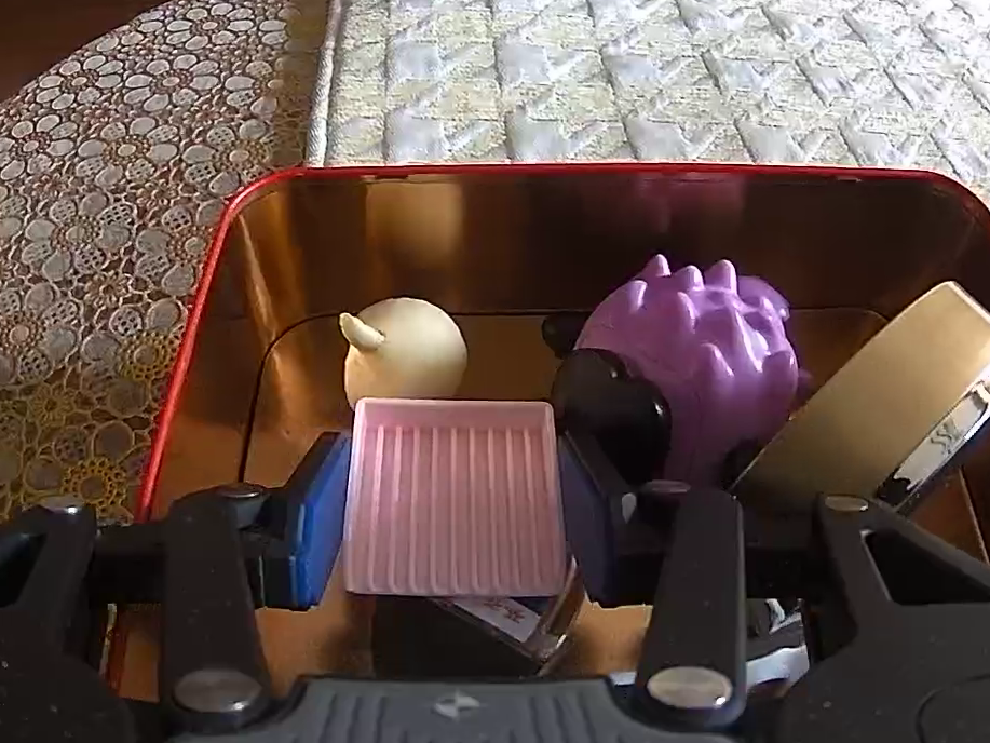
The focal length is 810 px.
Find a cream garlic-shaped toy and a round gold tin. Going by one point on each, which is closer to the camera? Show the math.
Cream garlic-shaped toy: pixel (404, 343), depth ≈ 18.0 cm
Round gold tin: pixel (884, 403), depth ≈ 11.0 cm
Compare the depths: 11.0 < 18.0
Answer: round gold tin
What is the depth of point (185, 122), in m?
0.307
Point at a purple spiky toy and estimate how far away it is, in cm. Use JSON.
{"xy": [701, 370], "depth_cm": 14.4}
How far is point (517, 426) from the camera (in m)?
0.153
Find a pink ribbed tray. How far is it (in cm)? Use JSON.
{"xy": [455, 495], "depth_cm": 14.5}
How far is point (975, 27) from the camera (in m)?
0.346
